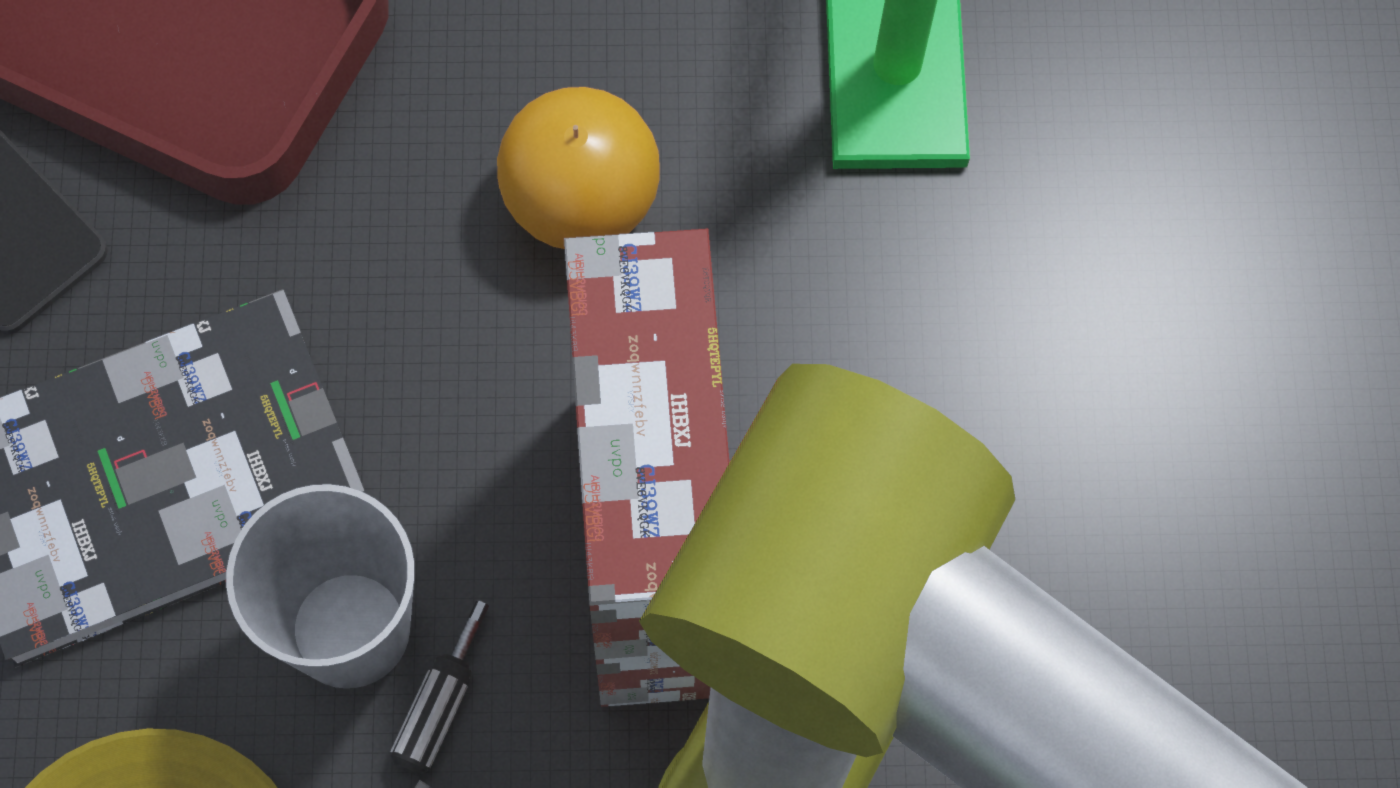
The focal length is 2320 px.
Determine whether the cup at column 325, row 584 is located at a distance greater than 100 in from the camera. No
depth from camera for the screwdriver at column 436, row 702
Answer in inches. 44.0 in or so.
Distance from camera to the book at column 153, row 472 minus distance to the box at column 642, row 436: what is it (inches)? By about 7.4 in.
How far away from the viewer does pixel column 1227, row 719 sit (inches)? Pixel column 1227, row 719 sits about 44.9 in away.
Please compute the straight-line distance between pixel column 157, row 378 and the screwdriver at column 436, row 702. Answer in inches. They're about 8.7 in apart.
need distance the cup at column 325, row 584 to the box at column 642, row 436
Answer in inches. I get 10.2 in.
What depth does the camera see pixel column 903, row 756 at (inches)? Somewhere near 44.6 in.
